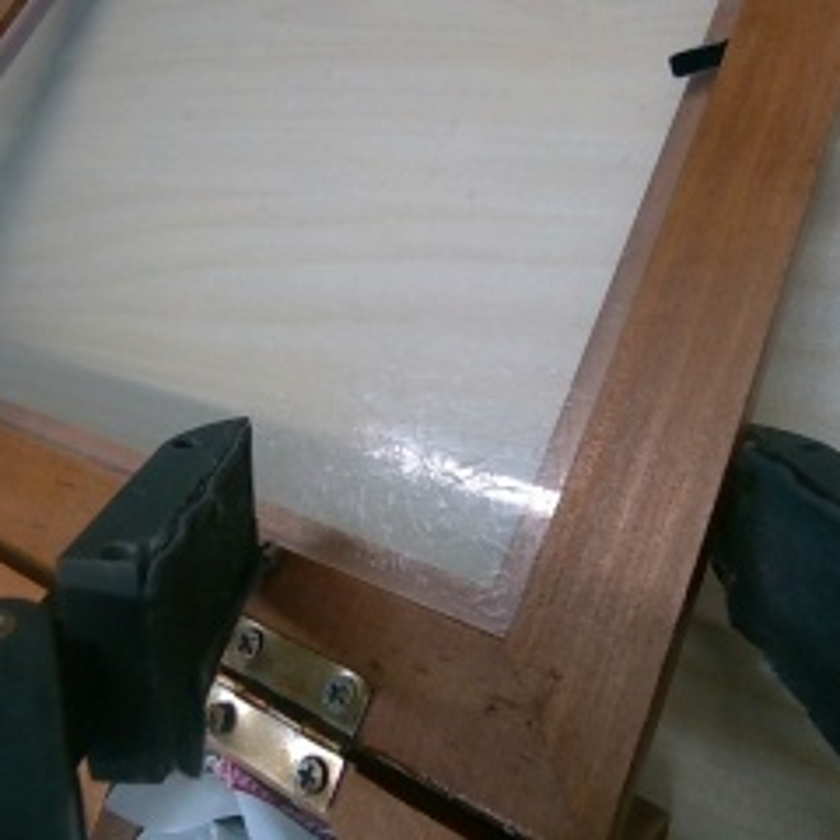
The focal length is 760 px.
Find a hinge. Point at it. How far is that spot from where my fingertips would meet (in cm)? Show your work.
Where the fingertips would meet: pixel (482, 463), depth ≈ 11.2 cm
Hinge: pixel (285, 701), depth ≈ 9.8 cm
Forward = object depth - fingertip depth = 9.8 - 11.2 = -1.4 cm
Right of the fingertips ≈ -2.6 cm
Down from the fingertips ≈ 3.0 cm
Distance = √(forward² + right² + down²) = √((-1.4)² + (-2.6)² + 3.0²) = 4.2 cm
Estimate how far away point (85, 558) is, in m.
0.06
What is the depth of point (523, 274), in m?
0.16
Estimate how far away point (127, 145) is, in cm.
22.9
